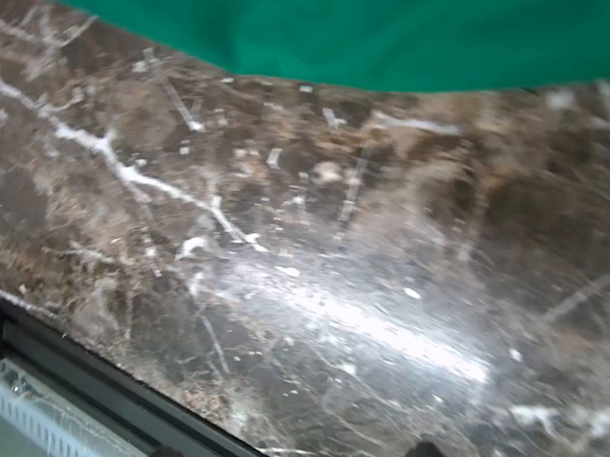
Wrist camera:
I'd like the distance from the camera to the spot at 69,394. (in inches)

Looks like 12.4 in.

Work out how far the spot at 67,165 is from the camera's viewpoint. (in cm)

About 28.1 cm.

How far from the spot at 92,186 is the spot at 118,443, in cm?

The distance is about 20.3 cm.

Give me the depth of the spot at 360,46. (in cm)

It's about 19.0 cm away.

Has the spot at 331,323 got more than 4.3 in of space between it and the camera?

yes

